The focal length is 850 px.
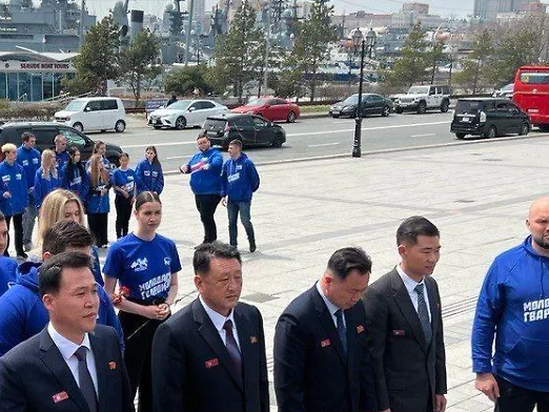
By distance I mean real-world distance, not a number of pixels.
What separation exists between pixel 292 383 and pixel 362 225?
11.6m

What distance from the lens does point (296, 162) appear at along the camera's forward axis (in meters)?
27.2

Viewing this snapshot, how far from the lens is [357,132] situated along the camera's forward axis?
28184 mm

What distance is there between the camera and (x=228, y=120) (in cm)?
3300

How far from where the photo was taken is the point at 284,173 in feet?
79.4

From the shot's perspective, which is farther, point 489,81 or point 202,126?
point 489,81

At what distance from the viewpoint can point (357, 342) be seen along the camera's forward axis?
15.9 ft

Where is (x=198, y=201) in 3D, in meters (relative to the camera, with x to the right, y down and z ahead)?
(-1.21, -0.07, 13.48)

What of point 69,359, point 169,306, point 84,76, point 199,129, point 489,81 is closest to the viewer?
point 69,359

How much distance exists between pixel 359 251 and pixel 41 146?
18871mm

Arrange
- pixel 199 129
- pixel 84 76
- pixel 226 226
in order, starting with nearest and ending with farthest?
pixel 226 226
pixel 199 129
pixel 84 76

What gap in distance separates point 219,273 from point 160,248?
2.16 metres

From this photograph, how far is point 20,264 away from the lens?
5.60 meters

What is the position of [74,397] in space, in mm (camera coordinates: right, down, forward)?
(-853, 818, 3538)

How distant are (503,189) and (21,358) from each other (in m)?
19.2

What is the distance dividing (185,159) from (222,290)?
75.4 ft

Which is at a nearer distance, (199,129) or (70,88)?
(199,129)

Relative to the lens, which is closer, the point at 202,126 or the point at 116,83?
the point at 202,126

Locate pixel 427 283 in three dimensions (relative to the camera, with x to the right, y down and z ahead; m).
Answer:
(0.91, 0.47, 5.24)

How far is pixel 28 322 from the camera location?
4.35 meters

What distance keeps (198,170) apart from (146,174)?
31.6 inches

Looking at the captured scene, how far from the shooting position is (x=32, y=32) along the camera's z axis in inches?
3007

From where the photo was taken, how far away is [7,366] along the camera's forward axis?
3.48m
